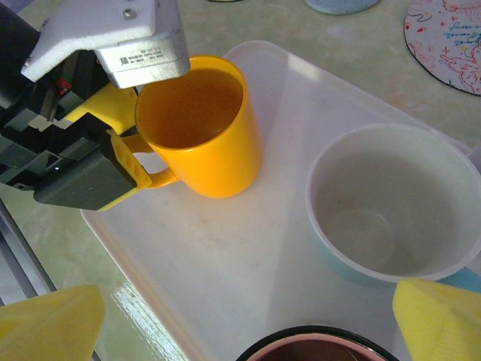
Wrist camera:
Q: How far is the white plastic tray at [248, 248] displaced sideways from the gripper fingers? Use a full sentence.
A: The left/right gap between the gripper fingers and the white plastic tray at [248, 248] measures 0.3 cm to the right.
Q: left or right of the jaws: the yellow plastic mug at [199, 128]
Use a full sentence.
A: To bring the tool in line with the yellow plastic mug at [199, 128], nudge it left.
Q: What's the along-axis gap between the gripper tips and the yellow plastic mug at [199, 128]? Use a full sentence.
A: Depth-wise, along the approach, the yellow plastic mug at [199, 128] lies in front of the fingers by 20.5 cm.
Q: How far back from the lens is the white plastic tray at [248, 248]? Use a full sentence.
A: Looking through the camera, the white plastic tray at [248, 248] is about 24.9 cm away.
Q: vertical offset of the yellow plastic mug at [199, 128] from the tool axis in the gripper frame? Use a full sentence.
A: The gripper's vertical error to the yellow plastic mug at [199, 128], expressed in its own frame, is 0.1 cm up.
